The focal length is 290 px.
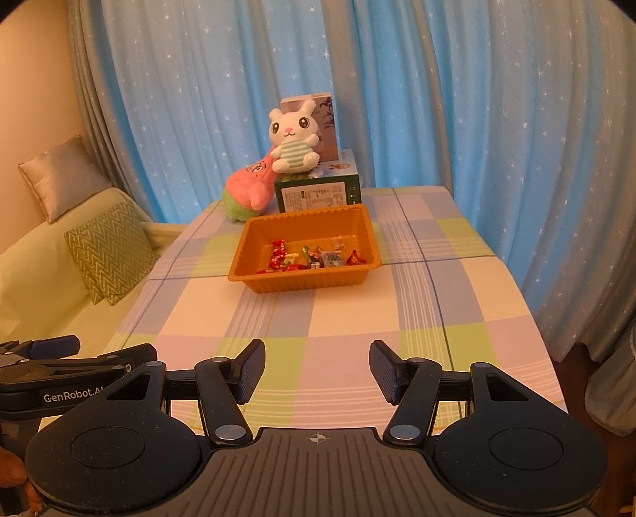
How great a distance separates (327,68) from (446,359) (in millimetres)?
890

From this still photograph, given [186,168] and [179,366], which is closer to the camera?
[179,366]

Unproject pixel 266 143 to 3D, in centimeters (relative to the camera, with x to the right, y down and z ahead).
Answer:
(-19.1, -49.7, 103.7)

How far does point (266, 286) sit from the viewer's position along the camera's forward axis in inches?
21.25

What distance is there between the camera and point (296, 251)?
0.64 m

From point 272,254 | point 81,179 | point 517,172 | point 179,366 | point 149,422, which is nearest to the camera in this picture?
point 149,422

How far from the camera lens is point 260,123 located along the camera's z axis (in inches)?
38.71

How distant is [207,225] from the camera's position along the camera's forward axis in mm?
837

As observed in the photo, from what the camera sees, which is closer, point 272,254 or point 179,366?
point 179,366

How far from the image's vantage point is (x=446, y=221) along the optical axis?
67.6cm

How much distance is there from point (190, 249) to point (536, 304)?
1354mm

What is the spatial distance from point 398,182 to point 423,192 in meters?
0.17

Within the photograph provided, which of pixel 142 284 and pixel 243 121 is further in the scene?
pixel 142 284

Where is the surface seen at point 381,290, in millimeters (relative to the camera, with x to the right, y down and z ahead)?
(114, 27, 524)

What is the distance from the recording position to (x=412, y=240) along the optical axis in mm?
635

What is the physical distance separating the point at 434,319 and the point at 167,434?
1.508ft

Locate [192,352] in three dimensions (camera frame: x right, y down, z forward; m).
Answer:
(-0.211, 0.131, 0.462)

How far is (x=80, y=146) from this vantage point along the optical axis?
1.16m

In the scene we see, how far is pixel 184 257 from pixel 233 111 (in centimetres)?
59.9

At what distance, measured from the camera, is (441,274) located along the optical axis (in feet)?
1.74

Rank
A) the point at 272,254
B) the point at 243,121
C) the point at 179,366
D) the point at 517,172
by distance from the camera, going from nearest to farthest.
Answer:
the point at 179,366, the point at 272,254, the point at 517,172, the point at 243,121

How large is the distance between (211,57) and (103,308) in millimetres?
1146

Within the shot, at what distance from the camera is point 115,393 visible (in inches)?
2.55
